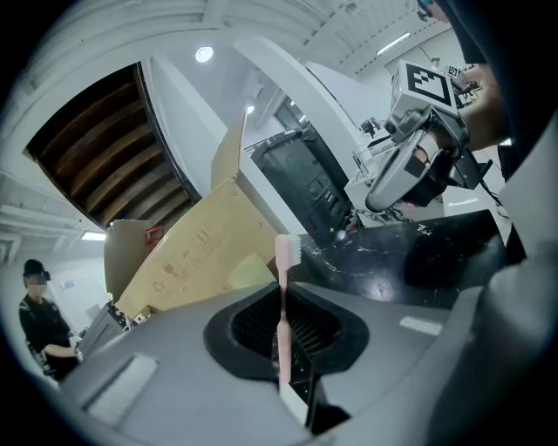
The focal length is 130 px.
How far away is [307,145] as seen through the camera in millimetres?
1202

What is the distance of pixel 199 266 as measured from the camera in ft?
0.978

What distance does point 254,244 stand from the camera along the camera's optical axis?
382 mm

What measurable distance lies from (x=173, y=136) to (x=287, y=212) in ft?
4.741

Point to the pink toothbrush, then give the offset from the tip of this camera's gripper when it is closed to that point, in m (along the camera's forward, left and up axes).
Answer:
(283, 287), offset (-0.004, 0.004, -0.005)

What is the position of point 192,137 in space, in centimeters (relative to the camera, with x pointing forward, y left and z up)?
(74.3, 62.2, 59.5)

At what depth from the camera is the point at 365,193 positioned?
0.602 meters

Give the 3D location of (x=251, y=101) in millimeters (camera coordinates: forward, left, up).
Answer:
(3592, 977, 4140)

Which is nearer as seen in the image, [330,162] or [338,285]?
[338,285]

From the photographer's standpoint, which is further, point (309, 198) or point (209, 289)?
point (309, 198)

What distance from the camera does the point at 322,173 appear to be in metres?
1.050

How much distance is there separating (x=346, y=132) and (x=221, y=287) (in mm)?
1249

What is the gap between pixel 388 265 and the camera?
0.152 meters

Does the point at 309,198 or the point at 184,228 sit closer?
the point at 184,228

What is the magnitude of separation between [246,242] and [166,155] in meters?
1.681

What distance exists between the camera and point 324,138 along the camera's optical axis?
1020 mm

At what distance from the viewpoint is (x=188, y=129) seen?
0.701 m

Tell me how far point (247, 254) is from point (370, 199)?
0.332 meters
